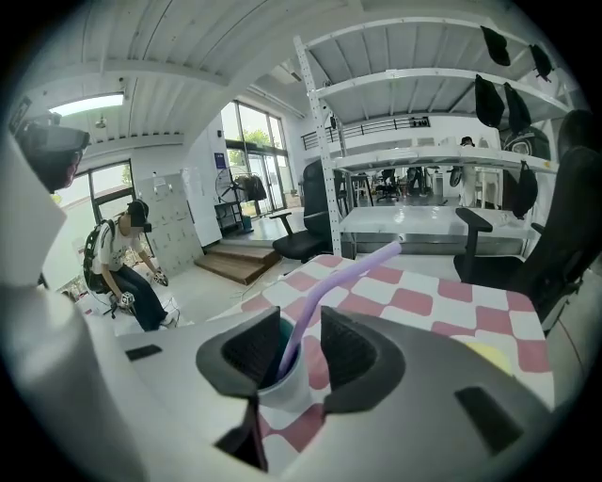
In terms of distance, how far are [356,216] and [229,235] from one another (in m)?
2.878

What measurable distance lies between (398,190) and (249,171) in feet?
15.761

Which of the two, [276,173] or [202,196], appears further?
[276,173]

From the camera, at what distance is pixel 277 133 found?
4951 mm

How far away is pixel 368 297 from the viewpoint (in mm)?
269

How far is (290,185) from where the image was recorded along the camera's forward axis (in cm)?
569.7

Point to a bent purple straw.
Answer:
(328, 282)

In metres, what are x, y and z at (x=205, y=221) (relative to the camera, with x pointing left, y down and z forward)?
(1.978, -0.345, 2.576)

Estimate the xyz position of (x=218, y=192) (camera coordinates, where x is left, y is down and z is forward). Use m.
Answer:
(1.980, -1.097, 3.009)

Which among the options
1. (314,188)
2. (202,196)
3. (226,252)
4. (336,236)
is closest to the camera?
(336,236)

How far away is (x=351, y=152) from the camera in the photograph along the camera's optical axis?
17.585 ft

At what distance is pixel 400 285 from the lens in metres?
0.276

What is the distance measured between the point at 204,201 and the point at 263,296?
3058 millimetres

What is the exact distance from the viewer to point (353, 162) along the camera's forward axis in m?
0.643

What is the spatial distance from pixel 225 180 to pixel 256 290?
297.0cm

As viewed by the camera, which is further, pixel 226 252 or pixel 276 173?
pixel 276 173

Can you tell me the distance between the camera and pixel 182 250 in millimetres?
2210

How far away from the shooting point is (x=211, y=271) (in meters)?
2.019
